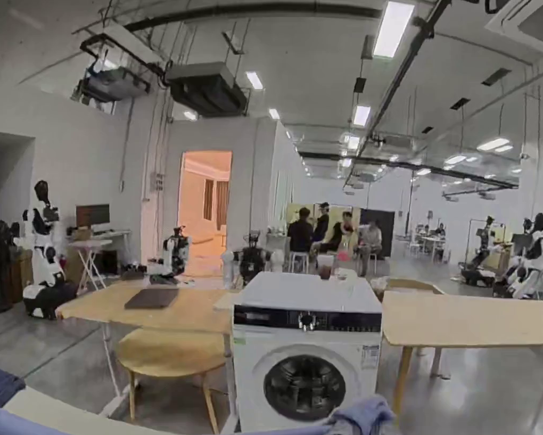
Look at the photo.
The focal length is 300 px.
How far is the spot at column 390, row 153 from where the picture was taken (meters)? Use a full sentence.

The spot at column 390, row 153 has a depth from the camera of 7.24 m.

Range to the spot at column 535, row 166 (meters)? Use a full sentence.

In camera coordinates, the spot at column 535, row 166 has a depth of 4.43 m.

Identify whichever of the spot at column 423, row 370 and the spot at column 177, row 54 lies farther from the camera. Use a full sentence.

Of the spot at column 423, row 370 and the spot at column 177, row 54, the one with the larger depth is the spot at column 177, row 54.

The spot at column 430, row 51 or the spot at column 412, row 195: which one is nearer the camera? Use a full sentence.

Of the spot at column 430, row 51 and the spot at column 412, row 195, the one in front from the camera's view is the spot at column 430, row 51.

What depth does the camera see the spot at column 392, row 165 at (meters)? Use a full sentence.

The spot at column 392, row 165 is at a depth of 7.02 m.

